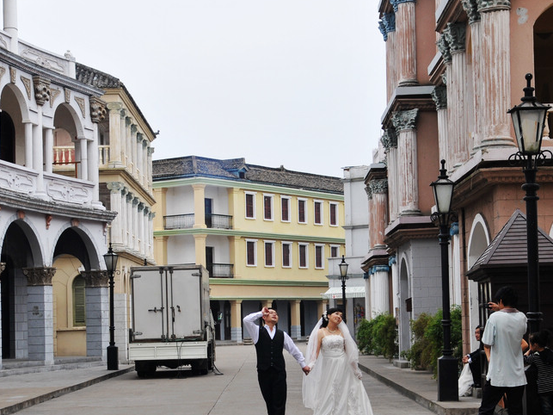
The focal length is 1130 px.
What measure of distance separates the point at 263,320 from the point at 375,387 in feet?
38.1

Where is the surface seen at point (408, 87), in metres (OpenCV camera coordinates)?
(3.74, -3.41, 32.48)

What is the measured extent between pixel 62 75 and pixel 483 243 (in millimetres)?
19341

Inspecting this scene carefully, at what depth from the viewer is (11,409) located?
809 inches

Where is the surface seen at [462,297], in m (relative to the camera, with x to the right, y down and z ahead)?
(3.83, 1.86, 23.56)

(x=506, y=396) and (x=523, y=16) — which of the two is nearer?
(x=506, y=396)

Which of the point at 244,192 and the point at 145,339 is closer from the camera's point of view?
the point at 145,339

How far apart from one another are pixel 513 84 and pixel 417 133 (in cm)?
1177

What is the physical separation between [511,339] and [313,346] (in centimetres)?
414

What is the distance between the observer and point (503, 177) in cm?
1985

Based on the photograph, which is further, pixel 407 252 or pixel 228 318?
pixel 228 318

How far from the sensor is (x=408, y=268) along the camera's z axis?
3186 centimetres

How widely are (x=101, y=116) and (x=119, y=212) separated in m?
10.1

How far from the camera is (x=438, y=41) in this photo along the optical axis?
2517 cm

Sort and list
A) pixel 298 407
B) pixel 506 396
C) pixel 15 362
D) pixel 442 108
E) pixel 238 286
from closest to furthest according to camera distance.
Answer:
1. pixel 506 396
2. pixel 298 407
3. pixel 442 108
4. pixel 15 362
5. pixel 238 286

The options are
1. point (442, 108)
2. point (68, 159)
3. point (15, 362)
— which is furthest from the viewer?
point (68, 159)

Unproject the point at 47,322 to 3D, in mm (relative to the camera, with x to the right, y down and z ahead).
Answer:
(-7241, 3635, 35534)

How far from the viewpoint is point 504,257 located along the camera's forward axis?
56.1 feet

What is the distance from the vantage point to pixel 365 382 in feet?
94.1

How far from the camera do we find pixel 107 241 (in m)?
45.5

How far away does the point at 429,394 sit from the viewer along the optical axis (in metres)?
21.0

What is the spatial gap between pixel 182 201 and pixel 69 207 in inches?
1618

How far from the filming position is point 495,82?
2056 cm
